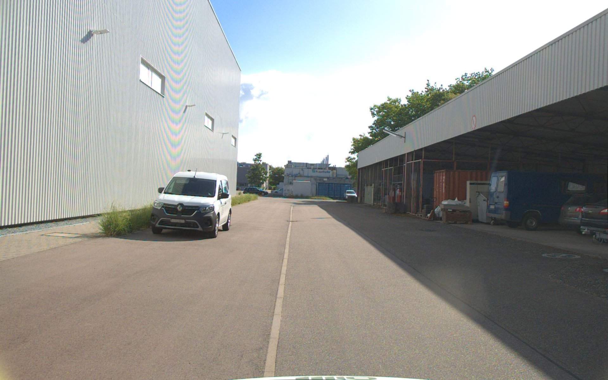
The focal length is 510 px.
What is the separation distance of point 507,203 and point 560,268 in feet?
34.9

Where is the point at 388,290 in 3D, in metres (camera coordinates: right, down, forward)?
(1.23, 1.52, 7.86)

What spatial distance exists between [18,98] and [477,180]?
2241 centimetres

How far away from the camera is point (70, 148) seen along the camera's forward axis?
15787 mm

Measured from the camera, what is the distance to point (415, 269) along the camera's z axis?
31.9 ft

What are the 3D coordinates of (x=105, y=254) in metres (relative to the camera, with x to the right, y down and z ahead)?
(-4.03, 1.27, 10.12)

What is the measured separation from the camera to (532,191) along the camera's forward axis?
2038 centimetres

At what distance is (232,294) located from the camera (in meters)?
7.38

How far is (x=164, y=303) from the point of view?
6.54m

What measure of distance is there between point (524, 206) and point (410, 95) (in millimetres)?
51907

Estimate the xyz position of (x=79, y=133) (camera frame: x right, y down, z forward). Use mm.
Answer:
(-7336, -1637, 16318)

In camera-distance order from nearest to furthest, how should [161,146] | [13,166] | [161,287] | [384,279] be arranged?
[161,287]
[384,279]
[13,166]
[161,146]

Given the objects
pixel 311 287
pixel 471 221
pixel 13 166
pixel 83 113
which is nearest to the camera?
pixel 311 287

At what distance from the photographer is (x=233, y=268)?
31.5ft

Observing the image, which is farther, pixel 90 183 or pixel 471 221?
pixel 471 221

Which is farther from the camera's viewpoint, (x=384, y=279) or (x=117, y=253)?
(x=117, y=253)

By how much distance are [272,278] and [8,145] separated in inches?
313

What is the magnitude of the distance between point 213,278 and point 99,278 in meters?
1.75

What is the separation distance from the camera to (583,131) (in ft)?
92.1

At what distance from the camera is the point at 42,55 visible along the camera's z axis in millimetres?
13884

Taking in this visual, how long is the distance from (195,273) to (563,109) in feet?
67.7

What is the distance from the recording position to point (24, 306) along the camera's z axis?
5917 mm

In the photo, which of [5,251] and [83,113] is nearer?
[5,251]
